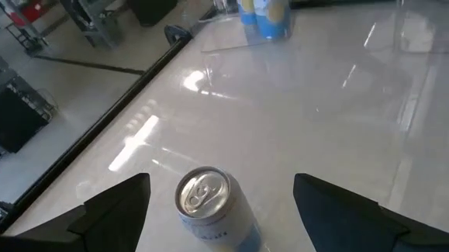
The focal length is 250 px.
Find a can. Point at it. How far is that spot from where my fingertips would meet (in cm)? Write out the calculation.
Where the fingertips would meet: pixel (226, 185), depth ≈ 11.0 cm
Can: pixel (215, 212), depth ≈ 21.2 cm
Forward = object depth − fingertip depth = 21.2 − 11.0 = 10.2 cm
Right of the fingertips ≈ 0.0 cm
Down from the fingertips ≈ 4.1 cm
Distance = √(forward² + right² + down²) = √(10.2² + 0.0² + 4.1²) = 11.0 cm
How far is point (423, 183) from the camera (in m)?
0.28
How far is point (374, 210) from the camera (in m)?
0.07
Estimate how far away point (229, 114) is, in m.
0.47
